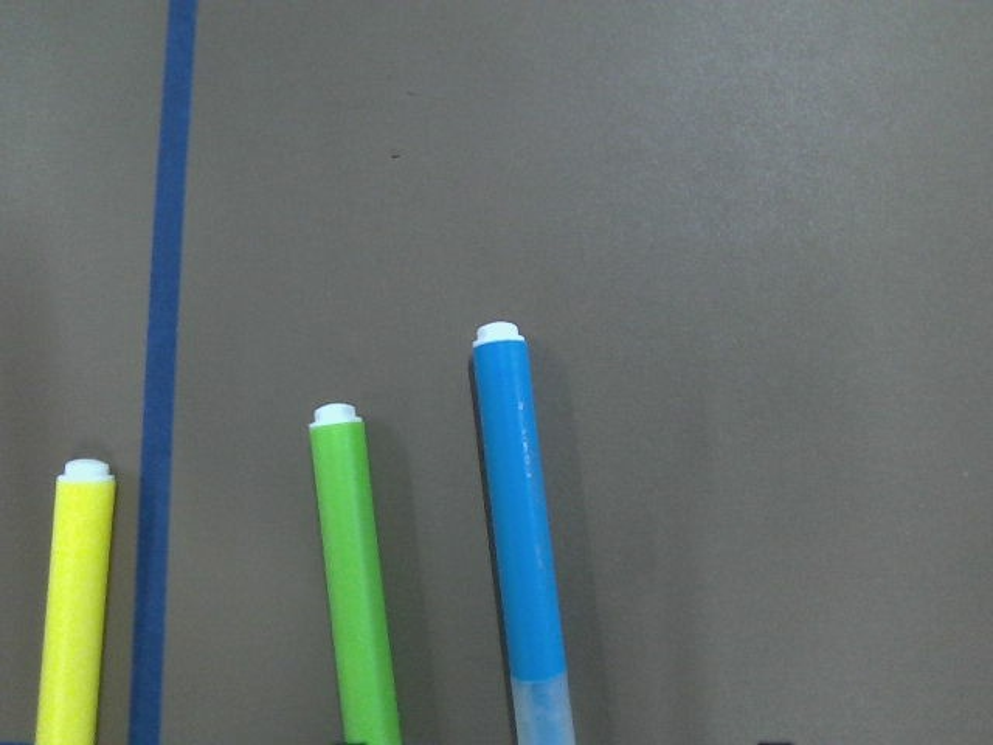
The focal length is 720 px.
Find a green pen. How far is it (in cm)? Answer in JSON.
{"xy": [366, 694], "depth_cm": 19.5}
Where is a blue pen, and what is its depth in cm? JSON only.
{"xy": [512, 453], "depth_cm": 19.8}
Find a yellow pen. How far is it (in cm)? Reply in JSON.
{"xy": [84, 489], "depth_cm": 21.0}
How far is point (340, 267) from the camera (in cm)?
22.3
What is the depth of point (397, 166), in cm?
22.5
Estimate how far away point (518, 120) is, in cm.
22.3
